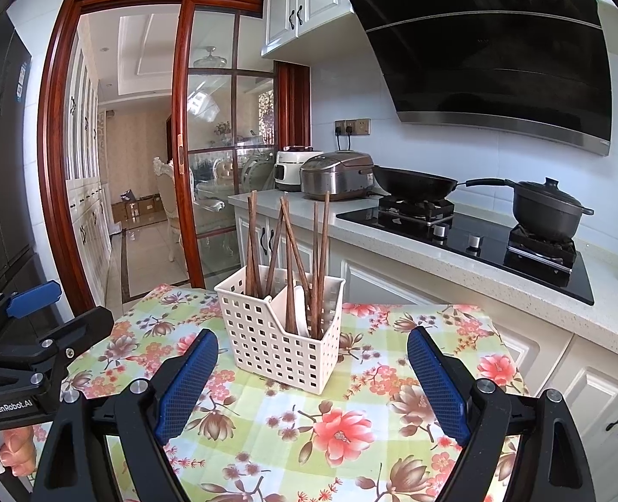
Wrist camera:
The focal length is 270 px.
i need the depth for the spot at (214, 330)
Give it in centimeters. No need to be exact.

47 cm

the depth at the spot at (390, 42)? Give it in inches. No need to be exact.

29 in

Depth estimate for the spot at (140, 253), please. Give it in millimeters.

2925 mm

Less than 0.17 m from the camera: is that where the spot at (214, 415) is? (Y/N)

N

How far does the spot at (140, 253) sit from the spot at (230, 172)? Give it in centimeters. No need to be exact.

224 cm

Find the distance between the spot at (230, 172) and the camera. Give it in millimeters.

1533 mm

